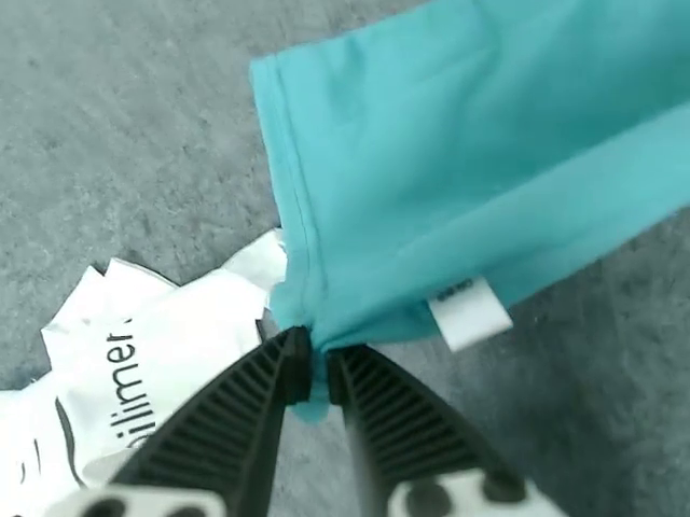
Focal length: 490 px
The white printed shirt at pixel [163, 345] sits 27.6 cm from the camera.
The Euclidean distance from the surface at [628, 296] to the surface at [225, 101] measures 25.0 cm.
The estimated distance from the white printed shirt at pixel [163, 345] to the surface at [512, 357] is 19.0 cm.
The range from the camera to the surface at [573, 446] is 23.9 cm.
